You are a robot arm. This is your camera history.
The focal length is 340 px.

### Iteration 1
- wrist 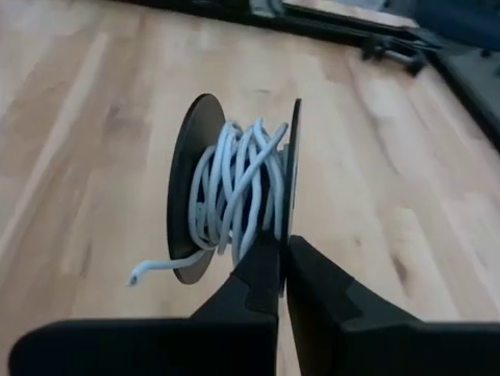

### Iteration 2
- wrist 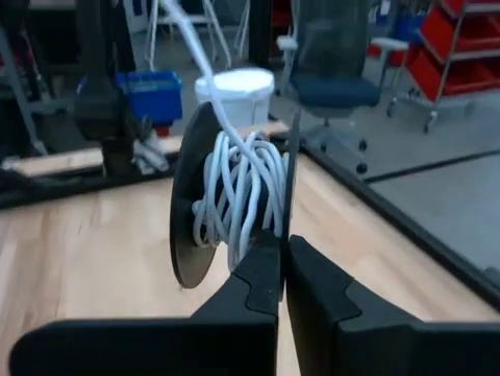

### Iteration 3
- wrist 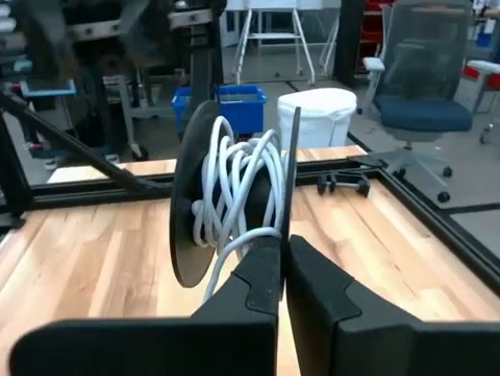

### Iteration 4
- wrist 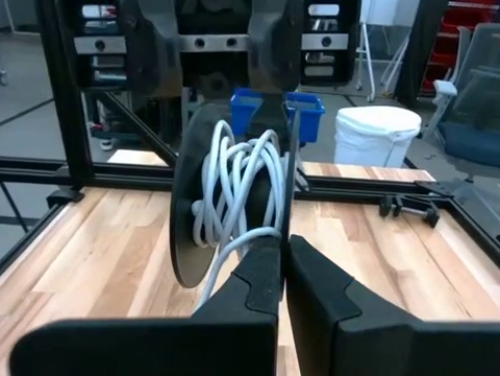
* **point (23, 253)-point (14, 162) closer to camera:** Point (23, 253)
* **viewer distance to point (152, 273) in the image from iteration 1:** 24 cm
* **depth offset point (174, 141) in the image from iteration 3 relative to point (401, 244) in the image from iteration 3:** 220 cm
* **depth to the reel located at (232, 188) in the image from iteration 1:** 12 cm
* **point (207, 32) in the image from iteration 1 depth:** 49 cm
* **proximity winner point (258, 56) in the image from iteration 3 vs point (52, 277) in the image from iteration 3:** Point (52, 277) in the image from iteration 3
